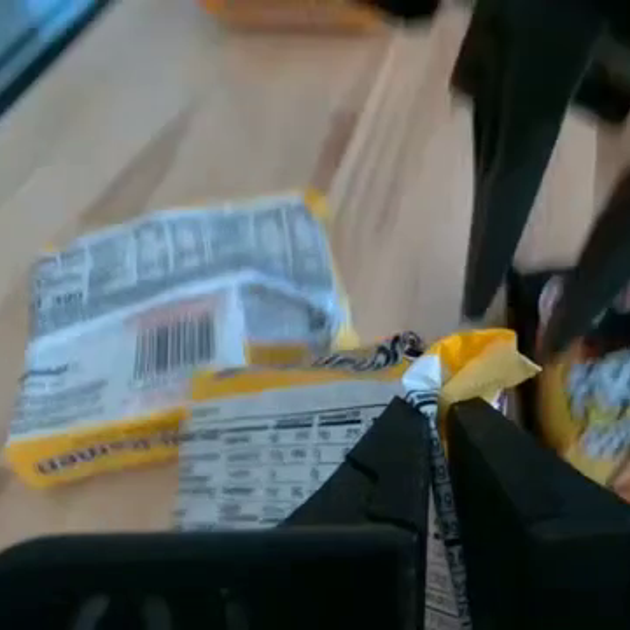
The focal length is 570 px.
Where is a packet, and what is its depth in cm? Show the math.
Position in the image: (189, 289)
Edges: (25, 366), (341, 296)
Apparent size = √((341 − 25)² + (366 − 296)²) = 324 px
Actual size ≈ 12.2 cm
Depth = focal length × actual size ÷ apparent size = 570 × 12.2 ÷ 324 = 21.5 cm
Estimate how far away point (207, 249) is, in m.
0.236
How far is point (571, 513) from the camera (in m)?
0.062
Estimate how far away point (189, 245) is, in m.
0.238
